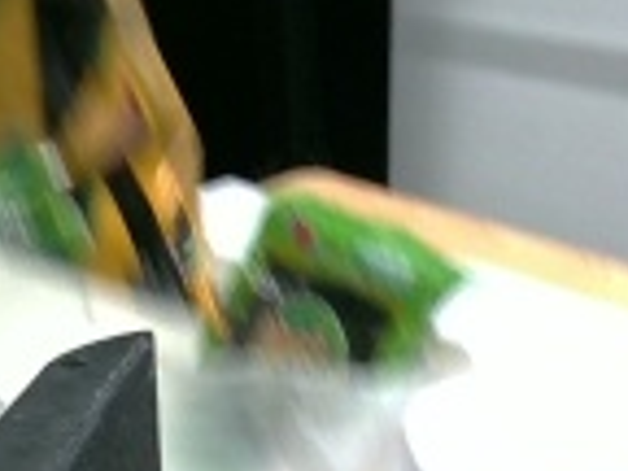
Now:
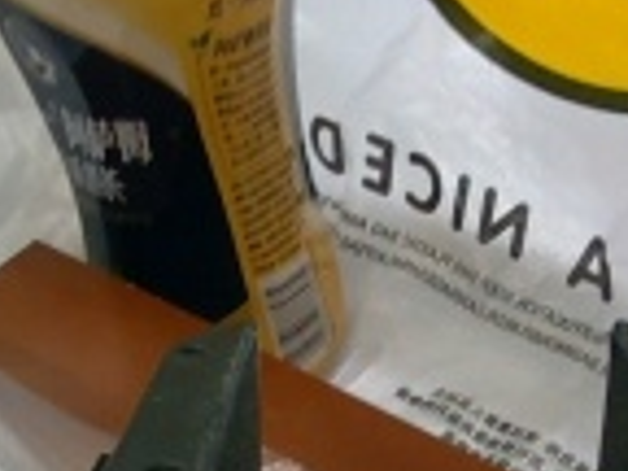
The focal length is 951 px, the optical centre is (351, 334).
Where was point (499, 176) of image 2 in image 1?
out of view
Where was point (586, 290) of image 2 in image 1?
out of view
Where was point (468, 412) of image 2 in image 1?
out of view
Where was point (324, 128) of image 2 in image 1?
out of view
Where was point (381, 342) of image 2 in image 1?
out of view
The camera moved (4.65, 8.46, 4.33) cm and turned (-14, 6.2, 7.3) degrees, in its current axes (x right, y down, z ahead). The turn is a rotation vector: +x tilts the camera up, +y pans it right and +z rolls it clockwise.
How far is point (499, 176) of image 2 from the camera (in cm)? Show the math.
Match in image 1: out of view, so can't triangulate
Estimated depth: about 24.2 cm
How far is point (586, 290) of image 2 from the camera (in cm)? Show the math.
Match in image 1: out of view, so can't triangulate
Estimated depth: about 23.6 cm
